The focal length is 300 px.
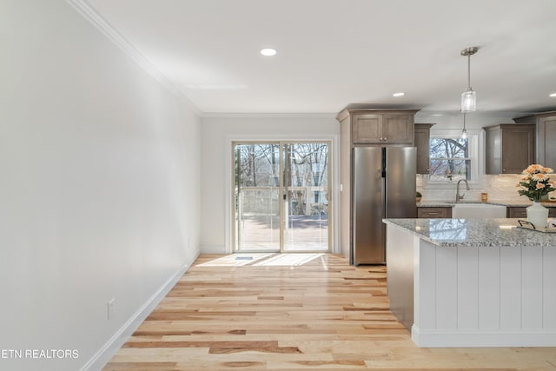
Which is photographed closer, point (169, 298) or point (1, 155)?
point (1, 155)

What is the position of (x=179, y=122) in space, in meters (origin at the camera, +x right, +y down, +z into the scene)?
(-1.32, -0.83, 3.96)

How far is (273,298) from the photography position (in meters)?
3.34

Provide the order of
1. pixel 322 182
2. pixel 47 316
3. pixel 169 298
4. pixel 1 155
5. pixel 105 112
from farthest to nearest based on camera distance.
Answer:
pixel 322 182
pixel 169 298
pixel 105 112
pixel 47 316
pixel 1 155

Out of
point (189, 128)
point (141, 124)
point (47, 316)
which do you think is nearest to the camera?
point (47, 316)

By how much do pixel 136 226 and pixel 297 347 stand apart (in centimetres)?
172

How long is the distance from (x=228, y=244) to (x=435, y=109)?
4164mm

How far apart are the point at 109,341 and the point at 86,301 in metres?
0.52

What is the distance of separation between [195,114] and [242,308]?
316cm

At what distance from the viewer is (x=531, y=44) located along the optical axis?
2508 mm

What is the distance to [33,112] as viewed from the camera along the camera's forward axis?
148 cm

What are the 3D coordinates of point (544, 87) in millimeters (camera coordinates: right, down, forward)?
(3320, -1224, 3707)

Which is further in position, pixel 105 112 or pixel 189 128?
pixel 189 128

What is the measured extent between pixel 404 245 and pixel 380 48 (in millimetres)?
1764

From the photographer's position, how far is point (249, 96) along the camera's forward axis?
4078 millimetres

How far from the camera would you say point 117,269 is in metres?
2.31

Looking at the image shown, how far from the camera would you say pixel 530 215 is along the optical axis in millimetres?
2537

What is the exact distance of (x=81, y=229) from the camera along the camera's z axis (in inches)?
73.4

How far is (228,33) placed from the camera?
7.59 feet

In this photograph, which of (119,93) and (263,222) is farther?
(263,222)

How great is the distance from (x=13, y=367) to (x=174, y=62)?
2.55 m

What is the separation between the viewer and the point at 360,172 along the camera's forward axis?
4.44 meters

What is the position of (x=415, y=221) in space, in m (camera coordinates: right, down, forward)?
(1.37, 0.36, 2.97)
